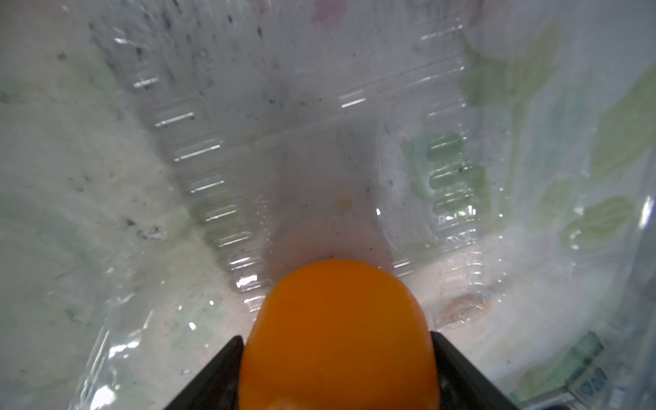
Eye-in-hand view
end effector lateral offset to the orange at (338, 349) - Right 0.2 centimeters
